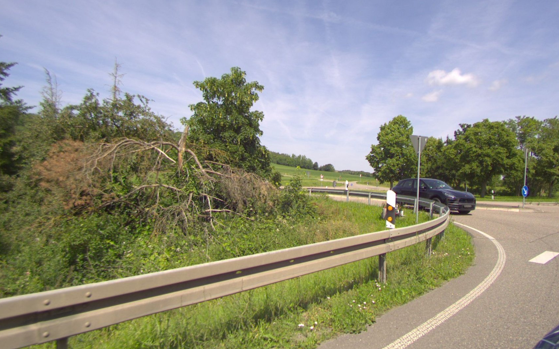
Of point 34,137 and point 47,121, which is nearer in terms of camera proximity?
point 47,121

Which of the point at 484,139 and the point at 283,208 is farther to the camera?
the point at 484,139

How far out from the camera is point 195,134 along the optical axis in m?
16.7

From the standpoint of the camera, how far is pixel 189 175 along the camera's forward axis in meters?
12.9

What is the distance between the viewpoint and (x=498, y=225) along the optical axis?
11.1 metres

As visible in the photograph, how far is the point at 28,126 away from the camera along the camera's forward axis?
14.6 m

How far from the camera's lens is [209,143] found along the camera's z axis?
1624 centimetres

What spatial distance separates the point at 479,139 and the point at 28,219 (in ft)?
158

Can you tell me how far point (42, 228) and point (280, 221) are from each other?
751cm

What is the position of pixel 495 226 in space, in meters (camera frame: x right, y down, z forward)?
(7.10, 1.65, 10.52)

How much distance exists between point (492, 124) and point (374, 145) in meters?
17.4

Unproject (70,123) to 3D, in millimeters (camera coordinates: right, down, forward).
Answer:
(-9052, -2124, 14455)

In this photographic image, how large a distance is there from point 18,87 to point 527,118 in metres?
78.0

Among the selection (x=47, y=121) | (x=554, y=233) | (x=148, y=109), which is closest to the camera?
(x=554, y=233)

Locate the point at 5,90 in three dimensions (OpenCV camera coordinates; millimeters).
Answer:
(-13366, -3935, 16414)

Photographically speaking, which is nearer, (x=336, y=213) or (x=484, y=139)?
(x=336, y=213)

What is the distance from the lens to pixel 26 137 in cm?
1393

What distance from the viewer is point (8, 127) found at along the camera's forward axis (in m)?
18.3

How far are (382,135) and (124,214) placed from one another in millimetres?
48097

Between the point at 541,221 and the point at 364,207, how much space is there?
23.4 ft

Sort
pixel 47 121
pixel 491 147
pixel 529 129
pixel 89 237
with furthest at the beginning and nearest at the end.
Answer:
pixel 529 129, pixel 491 147, pixel 47 121, pixel 89 237

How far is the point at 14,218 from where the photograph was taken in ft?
39.1

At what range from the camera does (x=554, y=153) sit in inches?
1874
